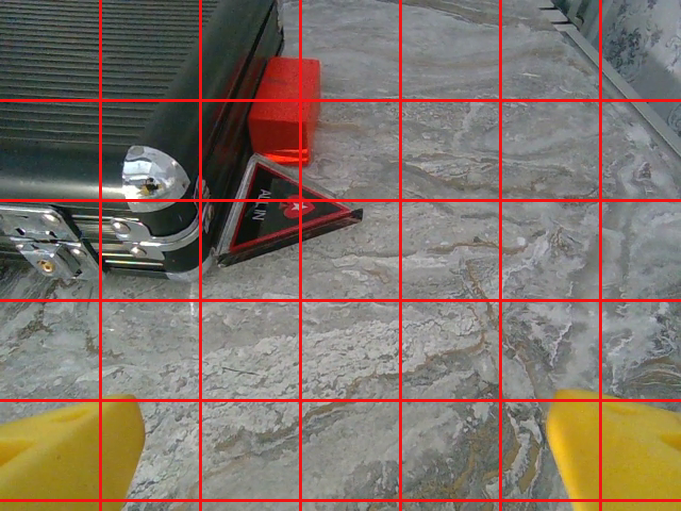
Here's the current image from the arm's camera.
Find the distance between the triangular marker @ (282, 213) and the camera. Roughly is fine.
0.20m from the camera.
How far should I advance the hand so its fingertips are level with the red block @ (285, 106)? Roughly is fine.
Looks like 0.15m.
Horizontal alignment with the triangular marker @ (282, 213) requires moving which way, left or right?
I'd say left.
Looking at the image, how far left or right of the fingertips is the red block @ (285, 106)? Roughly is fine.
Close to 0.03m left.
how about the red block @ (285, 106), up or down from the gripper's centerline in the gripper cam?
Up, in the image.
